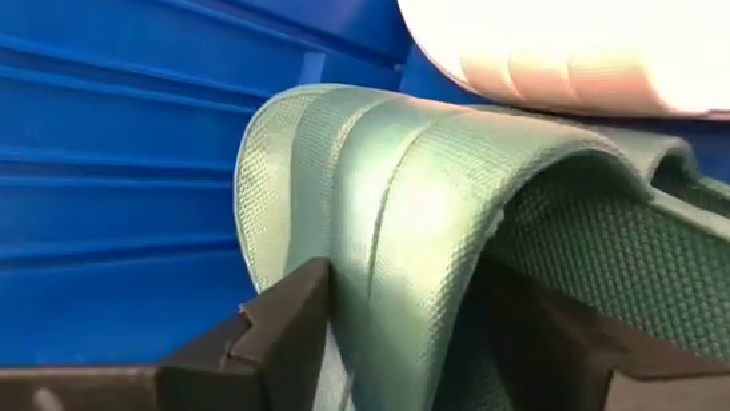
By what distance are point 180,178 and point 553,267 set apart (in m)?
0.15

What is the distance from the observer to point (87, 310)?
0.15 meters

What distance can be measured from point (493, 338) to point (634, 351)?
38mm

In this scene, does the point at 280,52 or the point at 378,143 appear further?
the point at 280,52

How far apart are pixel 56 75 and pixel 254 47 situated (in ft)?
0.24

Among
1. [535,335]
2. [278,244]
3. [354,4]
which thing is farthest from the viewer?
[354,4]

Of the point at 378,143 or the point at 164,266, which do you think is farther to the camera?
the point at 164,266

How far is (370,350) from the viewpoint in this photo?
9.5 cm

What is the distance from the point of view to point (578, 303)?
7.9 cm

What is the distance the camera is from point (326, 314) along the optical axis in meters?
0.10

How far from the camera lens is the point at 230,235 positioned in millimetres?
198

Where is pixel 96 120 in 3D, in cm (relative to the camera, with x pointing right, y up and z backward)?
(-9.5, 3.0, -15.2)

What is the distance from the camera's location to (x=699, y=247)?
8.8cm

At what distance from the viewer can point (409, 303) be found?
0.08m

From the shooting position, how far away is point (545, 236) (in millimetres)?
103

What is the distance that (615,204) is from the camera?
0.10m

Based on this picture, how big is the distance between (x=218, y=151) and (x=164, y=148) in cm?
2.2

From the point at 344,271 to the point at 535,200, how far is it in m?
0.05

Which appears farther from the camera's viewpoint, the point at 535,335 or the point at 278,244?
the point at 278,244

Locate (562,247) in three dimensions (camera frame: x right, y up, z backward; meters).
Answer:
(0.047, -0.010, -0.101)

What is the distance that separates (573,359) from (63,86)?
16.5 centimetres

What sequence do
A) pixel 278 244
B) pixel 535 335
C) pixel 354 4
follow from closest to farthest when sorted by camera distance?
pixel 535 335 → pixel 278 244 → pixel 354 4

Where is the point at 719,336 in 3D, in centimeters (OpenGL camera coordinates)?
(7.1, -2.6, -8.5)
